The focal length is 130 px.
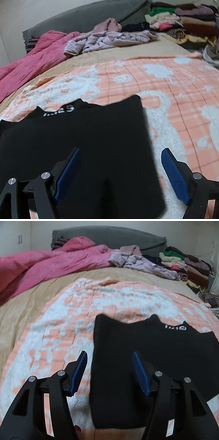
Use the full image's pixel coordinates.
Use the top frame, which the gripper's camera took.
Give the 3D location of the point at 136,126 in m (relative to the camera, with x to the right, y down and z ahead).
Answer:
(0.046, 0.028, 0.212)

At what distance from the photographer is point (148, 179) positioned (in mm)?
135

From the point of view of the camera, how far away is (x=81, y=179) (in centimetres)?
16.0

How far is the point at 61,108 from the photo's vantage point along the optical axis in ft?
0.96

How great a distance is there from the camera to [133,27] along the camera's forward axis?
1.45 meters

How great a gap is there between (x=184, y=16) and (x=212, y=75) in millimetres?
1331

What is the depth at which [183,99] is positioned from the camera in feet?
0.84

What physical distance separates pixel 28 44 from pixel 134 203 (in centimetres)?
235.0

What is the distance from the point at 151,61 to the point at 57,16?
1.97 metres

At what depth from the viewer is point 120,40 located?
77.7cm

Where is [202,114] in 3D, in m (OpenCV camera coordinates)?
(0.188, 0.007, 0.208)

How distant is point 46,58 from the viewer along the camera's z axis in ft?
2.71

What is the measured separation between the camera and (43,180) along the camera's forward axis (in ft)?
0.21

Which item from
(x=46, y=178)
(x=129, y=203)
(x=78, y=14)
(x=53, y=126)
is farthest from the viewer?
(x=78, y=14)

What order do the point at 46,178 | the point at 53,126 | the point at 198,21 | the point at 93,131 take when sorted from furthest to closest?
the point at 198,21 → the point at 53,126 → the point at 93,131 → the point at 46,178

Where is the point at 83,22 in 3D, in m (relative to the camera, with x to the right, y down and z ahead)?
(-0.412, -1.299, 1.562)

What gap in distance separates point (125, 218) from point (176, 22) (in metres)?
1.69

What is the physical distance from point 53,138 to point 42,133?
1.66 inches

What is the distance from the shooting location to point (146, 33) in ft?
2.51

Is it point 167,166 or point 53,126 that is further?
point 53,126

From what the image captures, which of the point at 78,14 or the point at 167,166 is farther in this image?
the point at 78,14

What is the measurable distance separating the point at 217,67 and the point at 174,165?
4.394 ft

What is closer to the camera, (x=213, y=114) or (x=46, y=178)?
(x=46, y=178)
